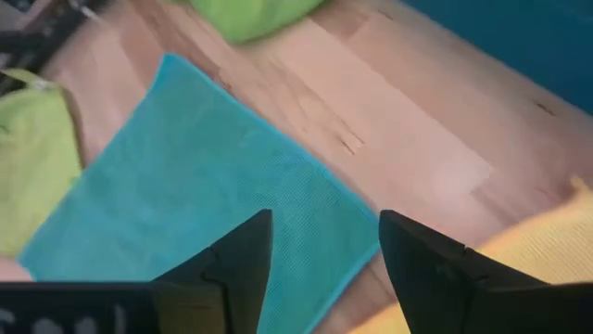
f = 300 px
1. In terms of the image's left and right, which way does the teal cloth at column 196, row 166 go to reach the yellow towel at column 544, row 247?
right
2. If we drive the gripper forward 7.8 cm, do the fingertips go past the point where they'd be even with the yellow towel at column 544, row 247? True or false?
true
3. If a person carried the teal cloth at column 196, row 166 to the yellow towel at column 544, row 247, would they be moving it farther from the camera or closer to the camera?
closer
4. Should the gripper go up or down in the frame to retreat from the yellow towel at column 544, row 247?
up
